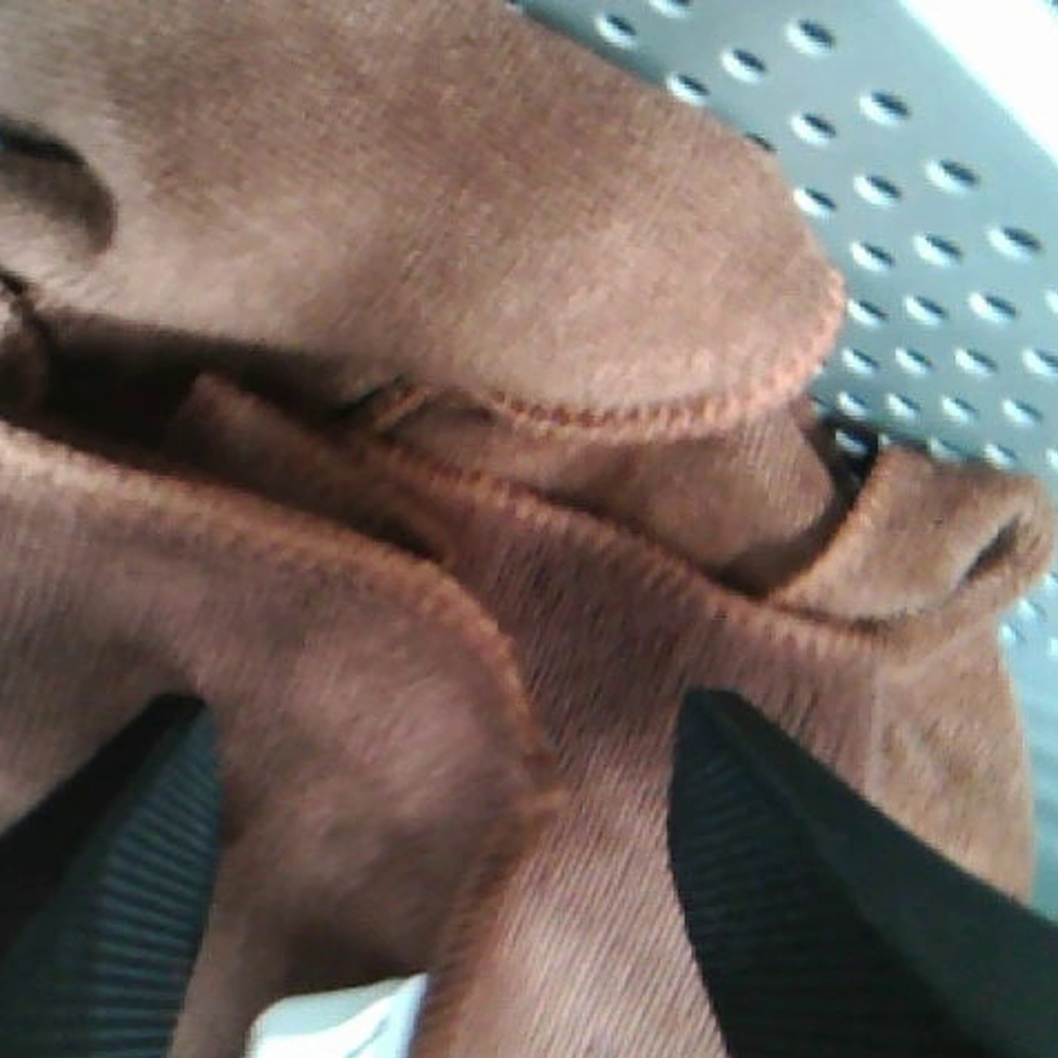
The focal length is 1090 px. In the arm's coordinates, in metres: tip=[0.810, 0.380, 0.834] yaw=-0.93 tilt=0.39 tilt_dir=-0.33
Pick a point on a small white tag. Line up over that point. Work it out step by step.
Small white tag: at (336, 1030)
Spot straight below the gripper: (433, 765)
Offset right in the image ≈ -0.013 m
Offset up in the image ≈ -0.024 m
Image right, in the arm's axes = (cos(yaw), sin(yaw)) = (cos(-0.93), sin(-0.93)) = (0.598, -0.802)
Image up, in the arm's axes = (-sin(yaw), cos(yaw)) = (0.802, 0.598)
Move = offset right · image right + offset up · image up = -0.013 · (0.598, -0.802) + (-0.024) · (0.802, 0.598) = (-0.027, -0.004) m
New position = tip + move = (0.810, 0.380) + (-0.027, -0.004) = (0.783, 0.376) m
Length of the move = √((-0.027)² + (-0.004)²) = 0.027 m
Lined up before moving (within 0.02 m)? 0.027 ≥ 0.02, so no
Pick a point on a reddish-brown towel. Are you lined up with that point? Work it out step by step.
Reddish-brown towel: at (403, 445)
Spot straight below the gripper: (433, 765)
Offset right in the image ≈ 0.005 m, after correcting for the viewing angle (in raw pixels, the point is left of the landing spot)
Offset up in the image ≈ 0.033 m
Image right, in the arm's axes = (cos(yaw), sin(yaw)) = (cos(-0.93), sin(-0.93)) = (0.598, -0.802)
Image up, in the arm's axes = (-sin(yaw), cos(yaw)) = (0.802, 0.598)
Move = offset right · image right + offset up · image up = 0.005 · (0.598, -0.802) + 0.033 · (0.802, 0.598) = (0.029, 0.016) m
New position = tip + move = (0.810, 0.380) + (0.029, 0.016) = (0.839, 0.396) m
Length of the move = √(0.029² + 0.016²) = 0.033 m
Lined up (within 0.02 m)? 0.033 ≥ 0.02, so no
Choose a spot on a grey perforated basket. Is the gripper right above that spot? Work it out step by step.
Grey perforated basket: at (979, 334)
Spot straight below the gripper: (433, 765)
Offset right in the image ≈ 0.063 m
Offset up in the image ≈ 0.049 m
Image right, in the arm's axes = (cos(yaw), sin(yaw)) = (cos(-0.93), sin(-0.93)) = (0.598, -0.802)
Image up, in the arm's axes = (-sin(yaw), cos(yaw)) = (0.802, 0.598)
Move = offset right · image right + offset up · image up = 0.063 · (0.598, -0.802) + 0.049 · (0.802, 0.598) = (0.077, -0.021) m
New position = tip + move = (0.810, 0.380) + (0.077, -0.021) = (0.887, 0.359) m
Length of the move = √(0.077² + (-0.021)²) = 0.080 m
Lined up (within 0.02 m)? 0.080 ≥ 0.02, so no
